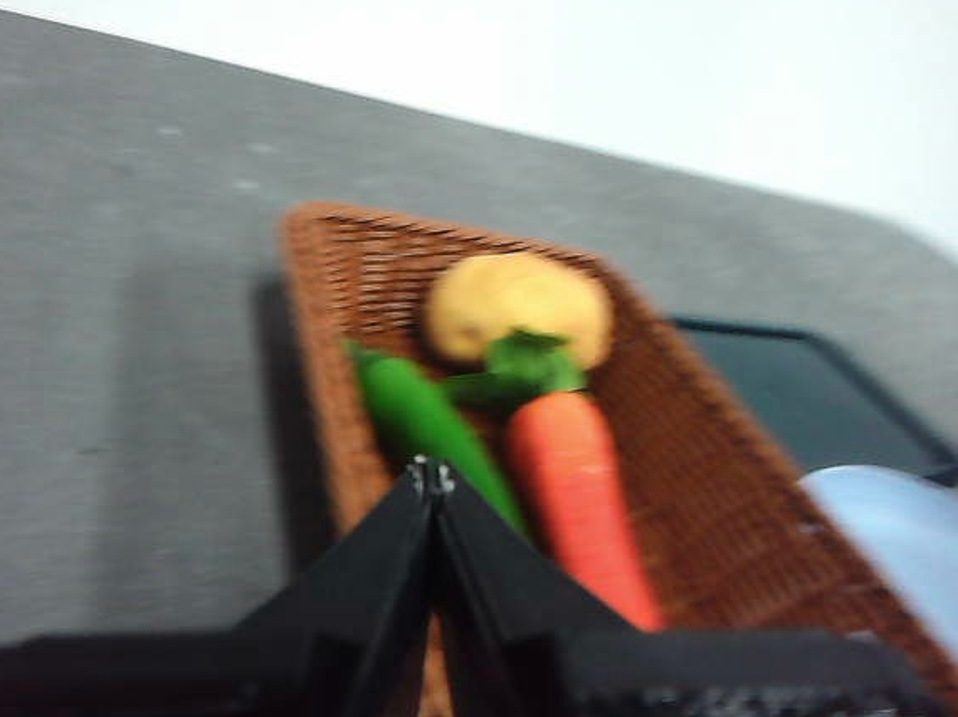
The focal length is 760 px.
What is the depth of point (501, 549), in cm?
9.6
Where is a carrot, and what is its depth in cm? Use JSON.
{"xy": [560, 444], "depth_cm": 29.9}
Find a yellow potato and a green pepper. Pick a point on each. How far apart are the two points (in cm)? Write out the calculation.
Yellow potato: at (489, 296), depth ≈ 35.1 cm
Green pepper: at (414, 415), depth ≈ 29.3 cm
Difference in the image plane ≈ 5.9 cm
Depth difference = 35.1 - 29.3 = 5.8 cm
Straight-line distance = √(difference in the image plane² + depth difference²) = √(5.9² + 5.8²) = 8.3 cm
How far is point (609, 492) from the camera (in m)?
0.29
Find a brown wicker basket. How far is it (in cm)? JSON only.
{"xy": [743, 553], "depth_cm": 30.0}
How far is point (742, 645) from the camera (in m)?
0.06
